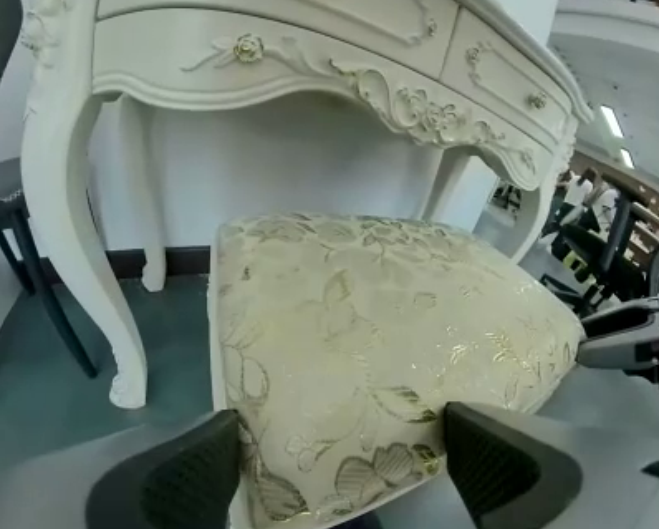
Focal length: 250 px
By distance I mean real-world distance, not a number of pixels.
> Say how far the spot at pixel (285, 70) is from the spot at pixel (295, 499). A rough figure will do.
About 13 inches apart.
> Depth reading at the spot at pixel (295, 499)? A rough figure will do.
It's roughly 2 inches from the lens.
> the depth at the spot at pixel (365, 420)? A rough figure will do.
About 3 inches.
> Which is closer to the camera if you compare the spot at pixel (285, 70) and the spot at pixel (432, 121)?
I'd say the spot at pixel (285, 70).
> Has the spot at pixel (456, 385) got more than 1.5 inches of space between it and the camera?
Yes.
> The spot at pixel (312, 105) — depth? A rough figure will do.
Looks like 25 inches.
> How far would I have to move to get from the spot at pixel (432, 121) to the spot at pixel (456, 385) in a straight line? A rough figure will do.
It's about 14 inches.
